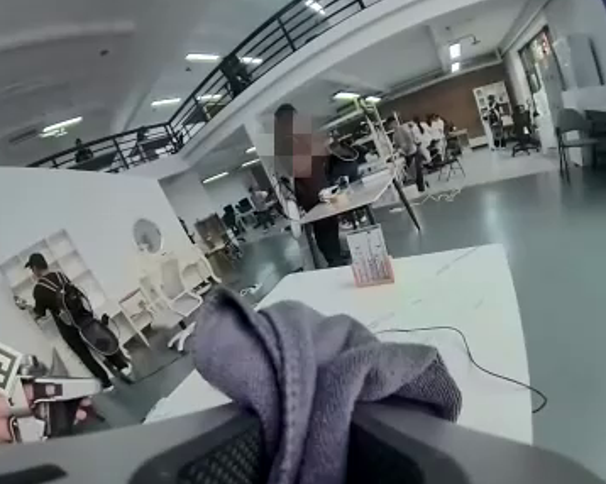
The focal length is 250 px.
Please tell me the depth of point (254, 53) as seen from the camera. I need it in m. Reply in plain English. Somewhere near 4.49 m.
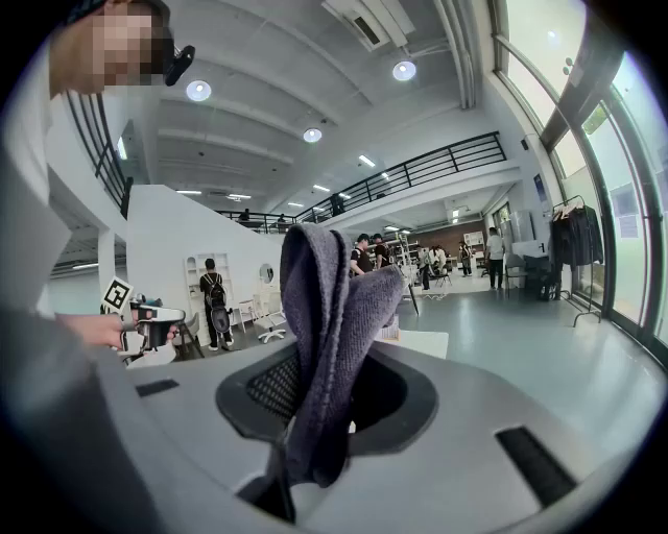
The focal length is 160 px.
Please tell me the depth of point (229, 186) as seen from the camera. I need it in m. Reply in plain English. Somewhere near 6.42 m.
